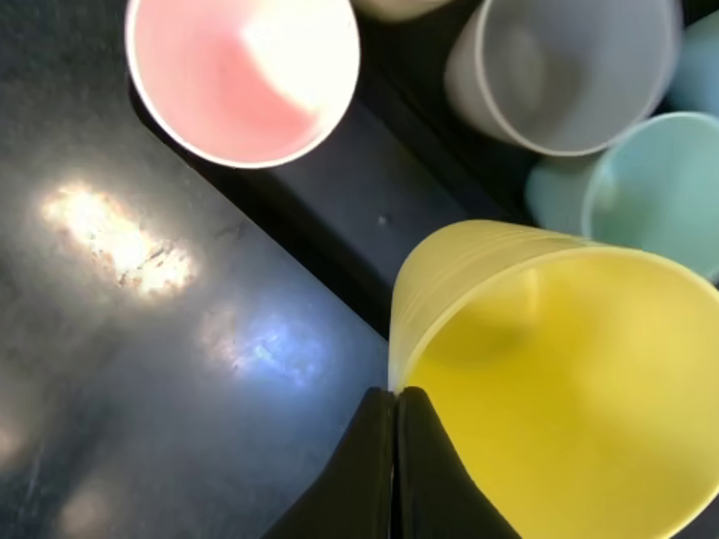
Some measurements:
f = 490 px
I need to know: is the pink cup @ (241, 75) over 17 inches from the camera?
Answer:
No
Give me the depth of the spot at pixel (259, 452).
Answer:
Approx. 29.7 centimetres
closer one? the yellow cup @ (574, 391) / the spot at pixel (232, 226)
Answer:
The yellow cup @ (574, 391)
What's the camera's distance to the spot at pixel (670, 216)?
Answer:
Approx. 22.8 centimetres
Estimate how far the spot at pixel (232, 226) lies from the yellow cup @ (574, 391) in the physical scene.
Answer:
Approx. 19.0 centimetres
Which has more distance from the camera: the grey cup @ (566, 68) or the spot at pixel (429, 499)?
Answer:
The grey cup @ (566, 68)
